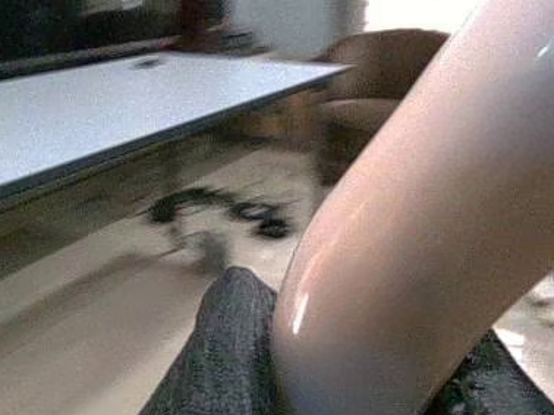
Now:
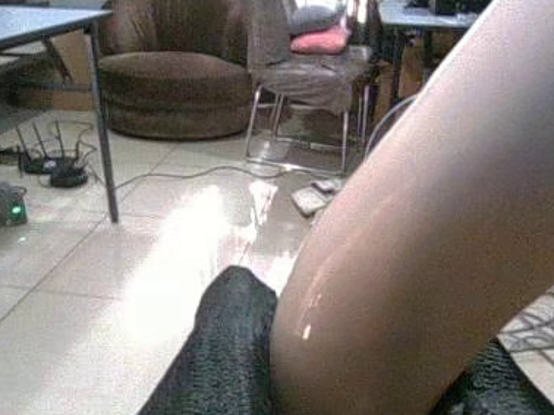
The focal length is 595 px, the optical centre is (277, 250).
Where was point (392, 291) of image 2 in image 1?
moved
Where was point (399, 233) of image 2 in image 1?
moved
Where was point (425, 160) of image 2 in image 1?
moved
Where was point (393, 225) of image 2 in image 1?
moved
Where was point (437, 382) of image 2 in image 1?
on the gripper
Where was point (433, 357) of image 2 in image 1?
on the gripper
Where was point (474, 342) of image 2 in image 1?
on the gripper
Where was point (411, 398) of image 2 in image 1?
on the gripper
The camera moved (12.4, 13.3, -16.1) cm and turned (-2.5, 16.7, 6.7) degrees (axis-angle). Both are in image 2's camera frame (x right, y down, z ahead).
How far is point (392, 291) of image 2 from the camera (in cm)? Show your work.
Same point in image 1: it moved, so can't triangulate
Depth ≈ 6.1 cm
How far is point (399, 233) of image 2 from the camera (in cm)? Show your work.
Same point in image 1: it moved, so can't triangulate
Depth ≈ 6.1 cm
